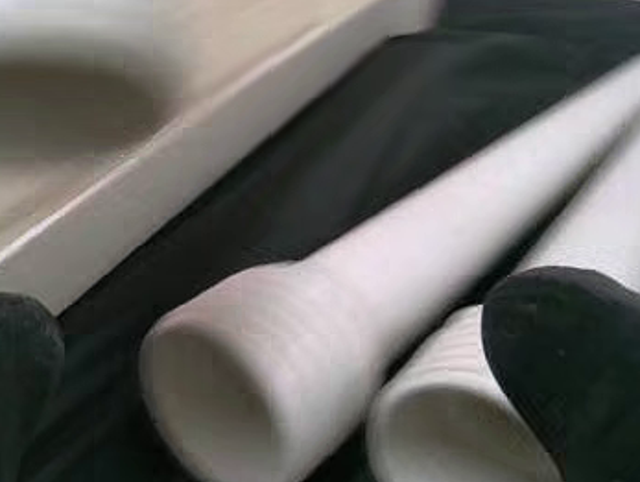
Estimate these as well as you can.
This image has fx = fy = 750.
In camera coordinates, pixel (629, 399) has a depth of 0.078 m.
In camera coordinates, pixel (432, 226) has a depth of 0.211 m.
In camera coordinates, pixel (578, 338) has a depth of 0.086 m.
In camera coordinates, pixel (637, 143) has a depth of 0.311 m.
In camera coordinates, pixel (533, 359) has a depth of 0.094 m.
